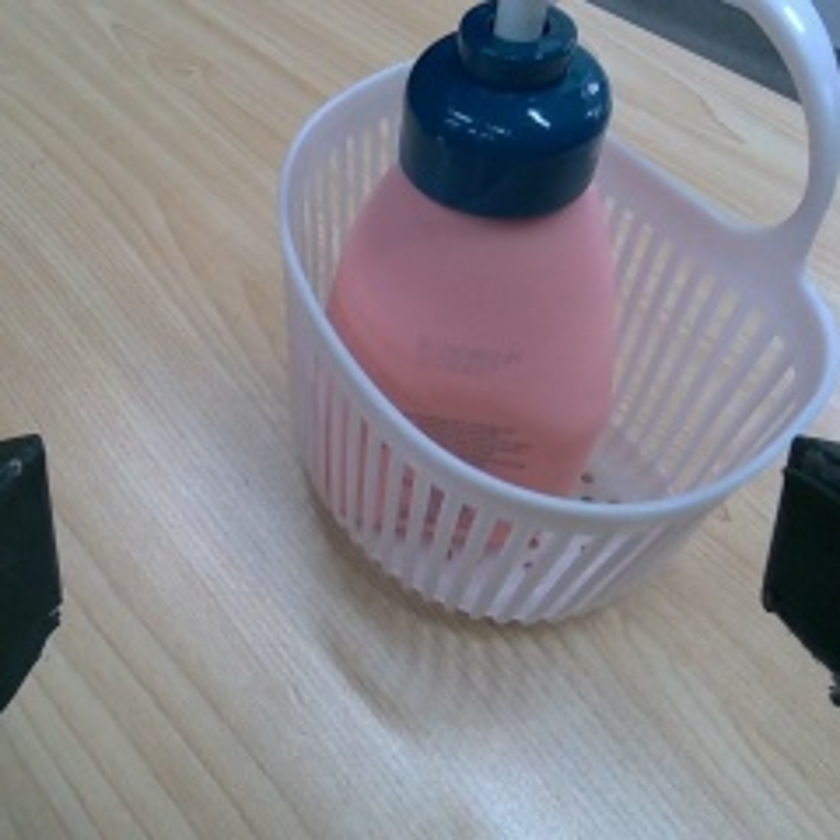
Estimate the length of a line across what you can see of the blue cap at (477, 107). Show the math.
Physical span ≈ 3.6 cm
Edges: (407, 98), (608, 124)
Span in the image = sqrt((608 - 407)^2 + (124 - 98)^2) = 203 px
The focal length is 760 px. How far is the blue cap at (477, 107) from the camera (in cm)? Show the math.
Distance = focal length * physical span / span in the image = 760 * 3.6 / 203 = 13.5 cm
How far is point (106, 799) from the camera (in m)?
0.190
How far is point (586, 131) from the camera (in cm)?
13.2
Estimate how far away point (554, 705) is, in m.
0.202
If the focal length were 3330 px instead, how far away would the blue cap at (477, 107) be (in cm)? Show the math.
Distance = focal length * physical span / span in the image = 3330 * 3.6 / 203 = 59.1 cm
